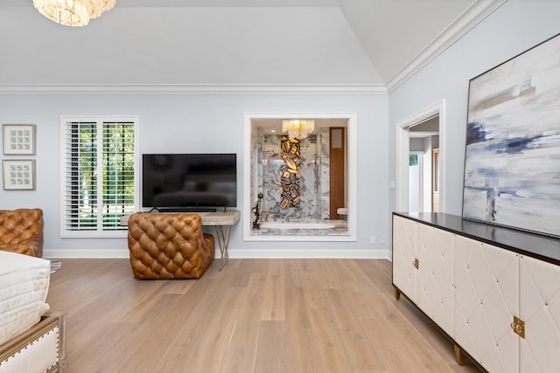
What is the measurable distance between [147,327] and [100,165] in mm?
2959

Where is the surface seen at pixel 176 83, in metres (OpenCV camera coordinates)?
(-1.54, -1.54, 3.97)

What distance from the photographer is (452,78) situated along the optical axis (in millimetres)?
2479

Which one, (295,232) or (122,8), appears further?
(295,232)

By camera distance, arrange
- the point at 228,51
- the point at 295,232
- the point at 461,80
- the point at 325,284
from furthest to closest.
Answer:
1. the point at 295,232
2. the point at 228,51
3. the point at 325,284
4. the point at 461,80

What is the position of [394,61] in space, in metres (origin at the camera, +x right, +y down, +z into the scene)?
(1.44, -1.57, 3.35)

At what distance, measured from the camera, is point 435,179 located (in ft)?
21.1

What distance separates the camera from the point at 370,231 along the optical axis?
13.3 feet

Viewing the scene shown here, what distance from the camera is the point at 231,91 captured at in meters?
4.03

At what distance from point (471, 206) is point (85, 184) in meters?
4.89

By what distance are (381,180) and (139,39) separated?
383 centimetres

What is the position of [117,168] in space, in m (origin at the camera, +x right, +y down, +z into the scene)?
(-2.47, -0.28, 4.06)

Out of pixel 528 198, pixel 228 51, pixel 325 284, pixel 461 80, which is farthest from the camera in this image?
pixel 228 51

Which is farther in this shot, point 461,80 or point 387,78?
point 387,78

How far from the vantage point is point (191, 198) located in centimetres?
385

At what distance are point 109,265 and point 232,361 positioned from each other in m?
2.89

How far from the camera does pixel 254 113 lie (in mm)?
4047

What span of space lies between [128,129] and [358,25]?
3.53 metres

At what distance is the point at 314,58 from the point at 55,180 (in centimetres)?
424

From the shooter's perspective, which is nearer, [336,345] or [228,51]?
[336,345]

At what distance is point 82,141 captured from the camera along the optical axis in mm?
4090

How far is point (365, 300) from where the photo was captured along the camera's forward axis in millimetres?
2582

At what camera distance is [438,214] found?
8.02 feet
